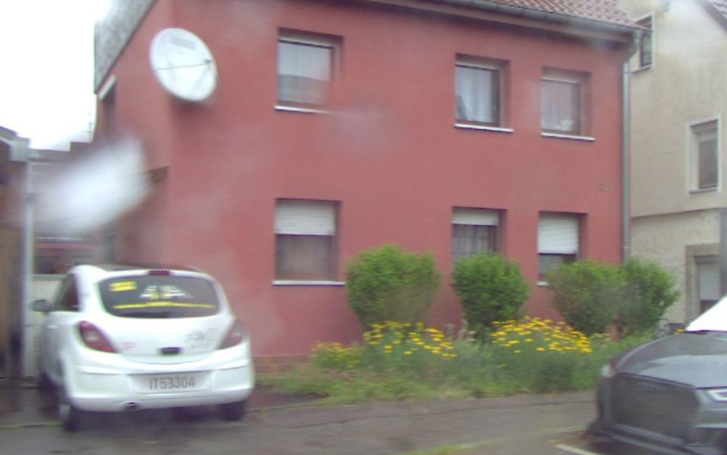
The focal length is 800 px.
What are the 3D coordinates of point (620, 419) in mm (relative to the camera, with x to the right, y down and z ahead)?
(2046, 1482, 6418)

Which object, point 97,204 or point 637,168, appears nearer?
point 97,204

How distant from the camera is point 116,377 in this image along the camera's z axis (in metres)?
6.59

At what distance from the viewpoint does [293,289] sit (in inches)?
454

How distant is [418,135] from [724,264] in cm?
811

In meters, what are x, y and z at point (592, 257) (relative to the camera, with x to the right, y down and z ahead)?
(3.61, 0.46, 12.81)

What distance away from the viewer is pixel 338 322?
466 inches

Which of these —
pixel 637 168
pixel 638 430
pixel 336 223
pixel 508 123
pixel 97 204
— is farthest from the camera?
pixel 637 168

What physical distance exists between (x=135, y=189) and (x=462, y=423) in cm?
703

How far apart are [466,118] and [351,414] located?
6.72 m

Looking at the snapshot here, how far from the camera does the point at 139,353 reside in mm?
6736

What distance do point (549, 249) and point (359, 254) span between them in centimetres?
455

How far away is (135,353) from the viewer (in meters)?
6.73

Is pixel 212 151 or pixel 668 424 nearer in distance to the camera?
pixel 668 424

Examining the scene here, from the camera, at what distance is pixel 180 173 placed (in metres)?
10.9

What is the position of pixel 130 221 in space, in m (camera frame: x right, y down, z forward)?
(-3.76, -0.09, 12.74)

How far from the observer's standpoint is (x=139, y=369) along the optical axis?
264 inches

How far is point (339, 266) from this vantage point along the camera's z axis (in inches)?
442

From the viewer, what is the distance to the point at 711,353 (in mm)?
6087

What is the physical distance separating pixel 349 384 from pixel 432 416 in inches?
49.5

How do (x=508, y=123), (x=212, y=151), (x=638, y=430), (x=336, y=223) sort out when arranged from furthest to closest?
(x=508, y=123) > (x=336, y=223) > (x=212, y=151) > (x=638, y=430)

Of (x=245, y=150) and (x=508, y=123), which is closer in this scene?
(x=245, y=150)

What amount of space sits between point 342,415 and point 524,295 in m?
5.85
